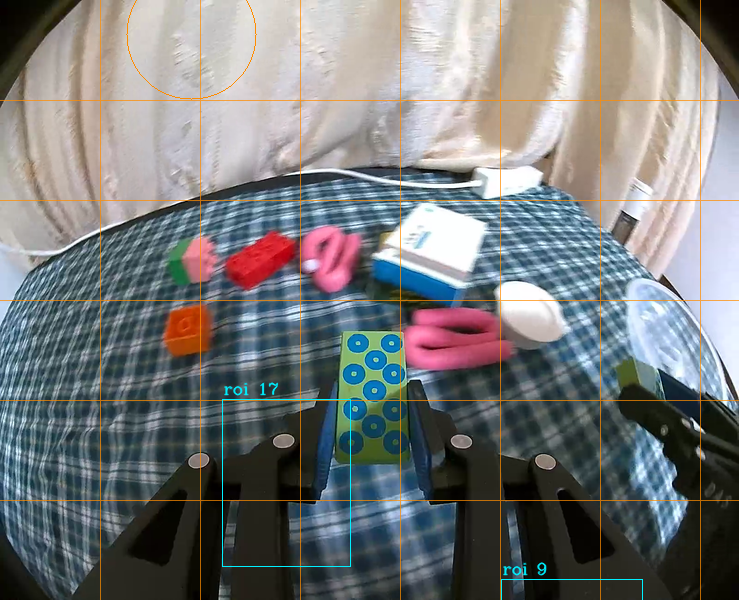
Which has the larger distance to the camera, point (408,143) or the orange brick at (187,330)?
Point (408,143) is further away.
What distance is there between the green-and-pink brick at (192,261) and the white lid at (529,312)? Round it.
approx 12 inches
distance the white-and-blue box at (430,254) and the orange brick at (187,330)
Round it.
~7 inches
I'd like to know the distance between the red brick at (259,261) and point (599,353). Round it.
13 inches or so.
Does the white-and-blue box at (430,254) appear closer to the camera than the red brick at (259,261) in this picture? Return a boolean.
True
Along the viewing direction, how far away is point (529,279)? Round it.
Maybe 10 inches.
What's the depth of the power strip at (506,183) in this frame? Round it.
It's 15 inches away.
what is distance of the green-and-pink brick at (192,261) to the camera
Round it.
About 9 inches.
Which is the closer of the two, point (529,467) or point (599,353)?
Point (529,467) is in front.
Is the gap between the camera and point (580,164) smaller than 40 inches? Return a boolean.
True
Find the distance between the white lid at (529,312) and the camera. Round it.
It's 8 inches away.
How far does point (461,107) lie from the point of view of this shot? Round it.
Around 15 inches.
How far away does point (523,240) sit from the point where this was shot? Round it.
Point (523,240) sits about 12 inches away.
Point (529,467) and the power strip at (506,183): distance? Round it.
Best guess: 18 inches.
